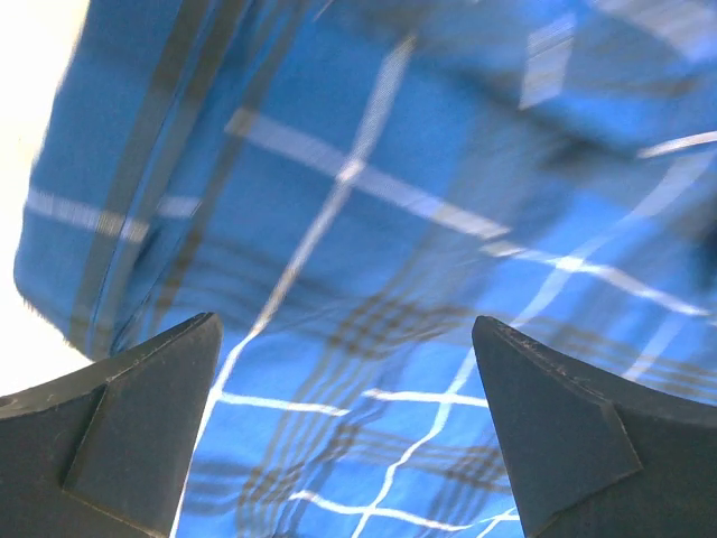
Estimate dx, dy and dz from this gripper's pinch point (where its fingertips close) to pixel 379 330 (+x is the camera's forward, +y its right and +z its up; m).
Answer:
(0.057, 0.015, -0.009)

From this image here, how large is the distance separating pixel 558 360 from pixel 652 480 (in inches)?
1.56

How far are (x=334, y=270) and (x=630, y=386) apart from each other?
0.116 m

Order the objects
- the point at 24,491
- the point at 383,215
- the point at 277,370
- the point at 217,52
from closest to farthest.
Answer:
the point at 24,491
the point at 217,52
the point at 383,215
the point at 277,370

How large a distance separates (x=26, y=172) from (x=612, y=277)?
275 mm

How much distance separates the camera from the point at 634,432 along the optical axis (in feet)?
0.216

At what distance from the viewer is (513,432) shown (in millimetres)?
114

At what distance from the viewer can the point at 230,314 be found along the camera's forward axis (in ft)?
0.592

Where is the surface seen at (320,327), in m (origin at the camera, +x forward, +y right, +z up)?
(0.196, -0.013, -0.024)

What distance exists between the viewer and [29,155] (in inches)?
5.61

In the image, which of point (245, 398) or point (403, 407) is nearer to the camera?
point (245, 398)

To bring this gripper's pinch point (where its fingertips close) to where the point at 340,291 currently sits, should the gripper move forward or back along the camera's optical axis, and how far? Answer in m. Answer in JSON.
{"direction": "forward", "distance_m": 0.038}

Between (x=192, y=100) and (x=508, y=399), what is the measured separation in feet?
0.428

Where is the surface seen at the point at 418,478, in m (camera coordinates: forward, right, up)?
(0.290, 0.046, -0.136)

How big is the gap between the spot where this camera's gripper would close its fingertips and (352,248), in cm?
4.1

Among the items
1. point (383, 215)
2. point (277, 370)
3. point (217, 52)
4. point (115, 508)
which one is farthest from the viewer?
point (277, 370)

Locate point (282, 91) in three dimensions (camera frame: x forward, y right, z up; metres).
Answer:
(0.144, -0.022, 0.060)

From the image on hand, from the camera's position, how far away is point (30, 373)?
186mm

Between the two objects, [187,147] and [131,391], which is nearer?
[131,391]

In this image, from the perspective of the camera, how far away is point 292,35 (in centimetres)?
13.7

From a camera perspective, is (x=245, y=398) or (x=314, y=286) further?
(x=245, y=398)

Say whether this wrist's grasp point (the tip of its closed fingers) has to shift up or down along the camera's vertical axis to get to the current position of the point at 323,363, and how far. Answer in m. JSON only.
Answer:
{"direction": "down", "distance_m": 0.025}

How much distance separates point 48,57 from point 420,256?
14.7 centimetres

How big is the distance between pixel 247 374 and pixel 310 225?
7.8 cm

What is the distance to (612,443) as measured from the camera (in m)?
0.071

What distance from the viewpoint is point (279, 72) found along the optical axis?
14.1 centimetres

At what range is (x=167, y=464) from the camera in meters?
0.109
